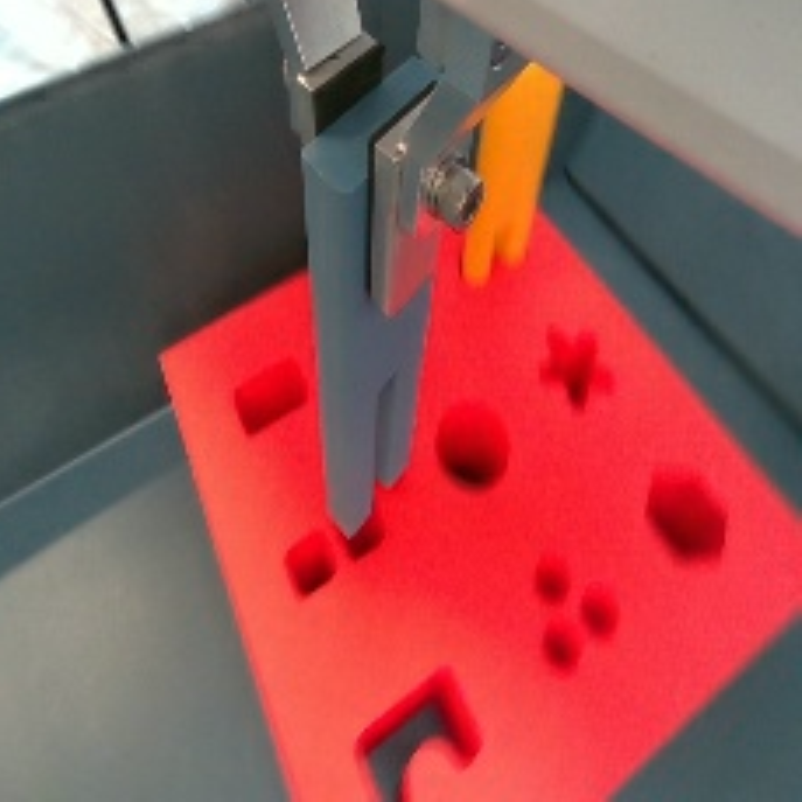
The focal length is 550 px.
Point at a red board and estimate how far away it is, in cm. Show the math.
Pixel: (572, 555)
Edge pixels: (236, 604), (735, 451)
Size in the image = √((735 − 236)² + (604 − 451)²) = 522 px
Physical size ≈ 23.5 cm
Distance from the camera = focal length × physical size / size in the image = 550 × 23.5 / 522 = 24.8 cm
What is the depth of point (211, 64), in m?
0.269
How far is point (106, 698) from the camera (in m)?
0.262
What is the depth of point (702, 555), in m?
0.250
